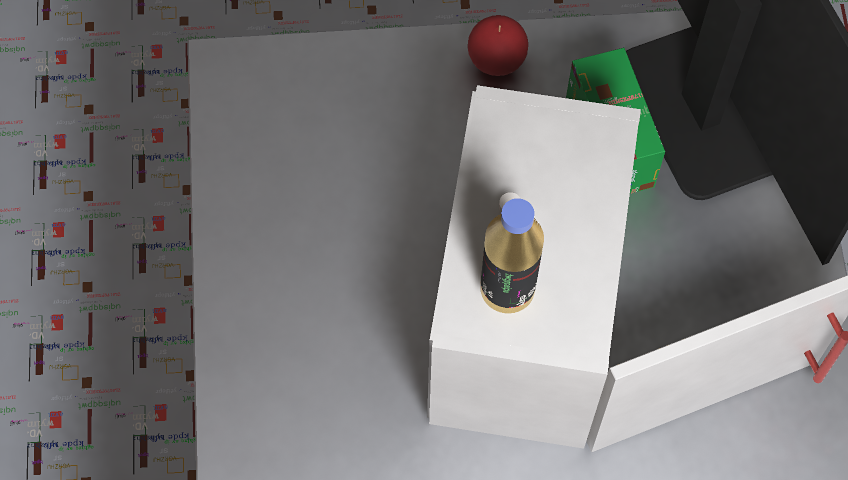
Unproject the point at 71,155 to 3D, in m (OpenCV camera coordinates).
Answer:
(-0.597, -0.143, 2.872)

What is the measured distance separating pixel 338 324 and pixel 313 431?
131mm

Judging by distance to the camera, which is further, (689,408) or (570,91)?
(570,91)

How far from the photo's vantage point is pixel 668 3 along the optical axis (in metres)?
3.006

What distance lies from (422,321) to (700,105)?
0.423m

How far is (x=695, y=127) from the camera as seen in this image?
2.051 meters

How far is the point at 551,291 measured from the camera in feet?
5.600

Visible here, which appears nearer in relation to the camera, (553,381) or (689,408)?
(553,381)

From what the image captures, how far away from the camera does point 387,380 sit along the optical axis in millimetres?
1925

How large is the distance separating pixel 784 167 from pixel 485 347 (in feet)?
1.494

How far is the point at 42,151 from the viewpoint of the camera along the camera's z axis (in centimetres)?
287.5

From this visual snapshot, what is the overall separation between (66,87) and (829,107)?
1.578 meters

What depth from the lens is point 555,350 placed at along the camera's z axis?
66.18 inches

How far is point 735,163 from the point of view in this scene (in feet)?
6.663

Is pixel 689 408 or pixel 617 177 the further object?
pixel 689 408

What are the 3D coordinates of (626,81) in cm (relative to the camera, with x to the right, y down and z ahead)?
(23.6, -18.5, 197.9)

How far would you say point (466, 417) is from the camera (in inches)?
73.31
